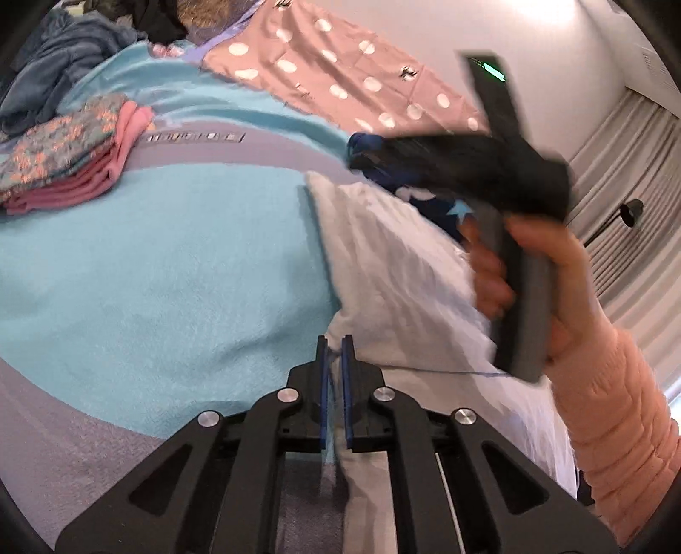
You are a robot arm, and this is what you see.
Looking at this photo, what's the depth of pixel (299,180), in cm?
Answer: The depth is 24.1 centimeters.
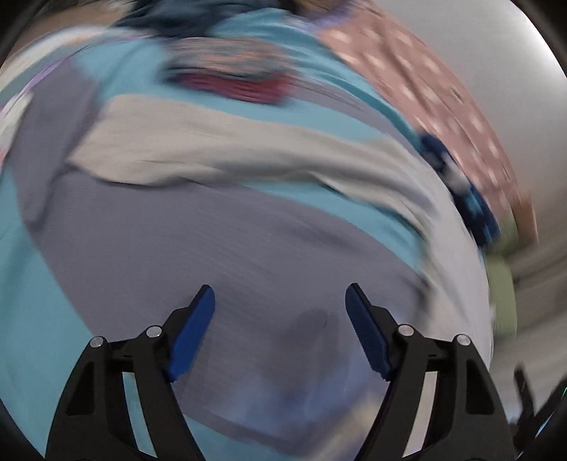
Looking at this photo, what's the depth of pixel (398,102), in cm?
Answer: The depth is 61.0 centimeters.
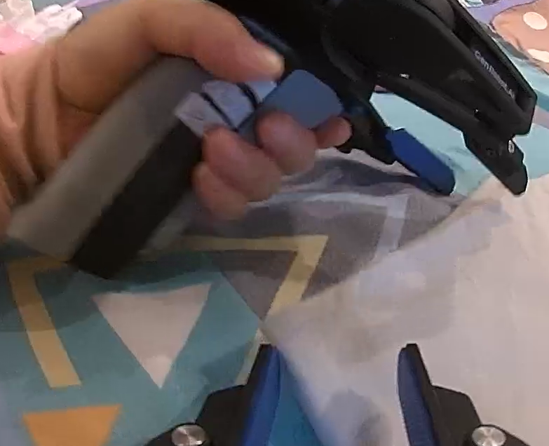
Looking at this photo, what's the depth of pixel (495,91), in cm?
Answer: The depth is 13.2 centimeters.
